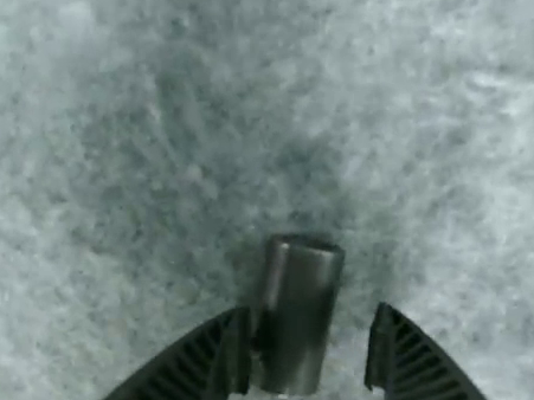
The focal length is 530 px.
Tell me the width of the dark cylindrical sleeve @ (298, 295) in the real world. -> about 0.7 in
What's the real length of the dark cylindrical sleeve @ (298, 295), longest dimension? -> about 1.4 in
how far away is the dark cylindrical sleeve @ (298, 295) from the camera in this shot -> about 4.6 in
